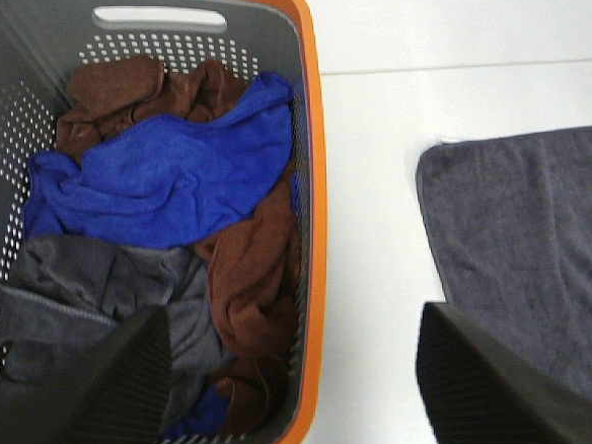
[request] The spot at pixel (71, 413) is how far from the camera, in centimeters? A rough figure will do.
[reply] 7 cm.
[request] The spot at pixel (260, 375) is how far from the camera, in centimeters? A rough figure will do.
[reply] 41 cm.
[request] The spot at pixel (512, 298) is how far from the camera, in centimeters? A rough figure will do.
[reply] 51 cm.
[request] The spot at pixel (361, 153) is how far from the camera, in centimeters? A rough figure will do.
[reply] 56 cm.
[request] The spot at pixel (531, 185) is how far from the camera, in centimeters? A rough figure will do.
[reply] 55 cm.
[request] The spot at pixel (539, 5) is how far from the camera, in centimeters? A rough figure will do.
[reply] 64 cm.
